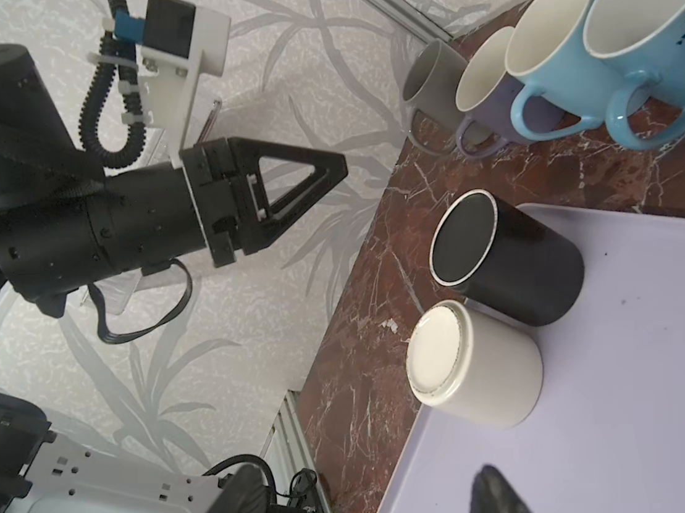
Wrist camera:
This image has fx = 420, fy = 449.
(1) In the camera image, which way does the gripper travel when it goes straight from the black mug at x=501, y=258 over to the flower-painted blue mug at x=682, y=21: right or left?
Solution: right
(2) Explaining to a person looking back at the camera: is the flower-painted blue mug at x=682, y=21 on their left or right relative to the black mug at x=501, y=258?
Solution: left
